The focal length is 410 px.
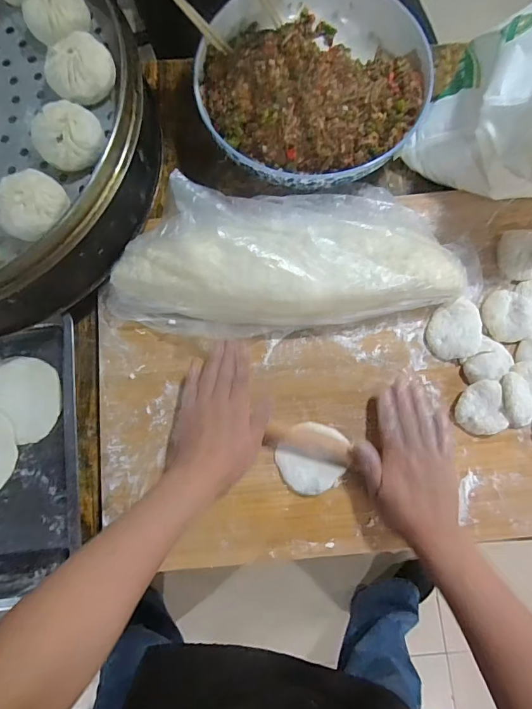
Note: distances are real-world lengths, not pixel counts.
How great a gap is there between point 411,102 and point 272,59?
0.578 ft

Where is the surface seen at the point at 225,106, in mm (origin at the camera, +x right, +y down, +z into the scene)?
(-50, -305, 503)

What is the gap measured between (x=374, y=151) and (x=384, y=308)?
19.2 cm

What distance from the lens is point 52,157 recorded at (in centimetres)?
40.5

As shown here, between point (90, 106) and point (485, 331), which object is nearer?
point (90, 106)

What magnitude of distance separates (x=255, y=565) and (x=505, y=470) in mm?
888

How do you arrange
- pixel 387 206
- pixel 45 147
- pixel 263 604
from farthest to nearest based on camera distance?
pixel 263 604, pixel 387 206, pixel 45 147

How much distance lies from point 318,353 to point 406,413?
125 mm

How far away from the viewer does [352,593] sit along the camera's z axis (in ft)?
3.675

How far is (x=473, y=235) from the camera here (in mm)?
537

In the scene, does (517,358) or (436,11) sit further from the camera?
(436,11)

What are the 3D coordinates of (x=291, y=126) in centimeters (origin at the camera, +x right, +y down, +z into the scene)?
(3.0, -27.1, 48.4)

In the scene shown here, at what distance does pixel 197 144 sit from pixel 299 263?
27.4cm

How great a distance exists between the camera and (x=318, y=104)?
18.74 inches

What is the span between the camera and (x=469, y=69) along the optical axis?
516 mm

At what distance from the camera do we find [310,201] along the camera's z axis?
0.479 meters

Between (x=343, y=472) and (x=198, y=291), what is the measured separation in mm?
271

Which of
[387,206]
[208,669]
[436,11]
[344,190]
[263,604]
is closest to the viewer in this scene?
[387,206]

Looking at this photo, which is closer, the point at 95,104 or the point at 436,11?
the point at 95,104

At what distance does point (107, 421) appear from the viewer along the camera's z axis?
50.4 centimetres

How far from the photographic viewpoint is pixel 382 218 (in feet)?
1.554

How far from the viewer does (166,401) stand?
507mm

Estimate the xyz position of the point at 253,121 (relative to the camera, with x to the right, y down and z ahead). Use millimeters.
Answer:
(-15, -282, 494)
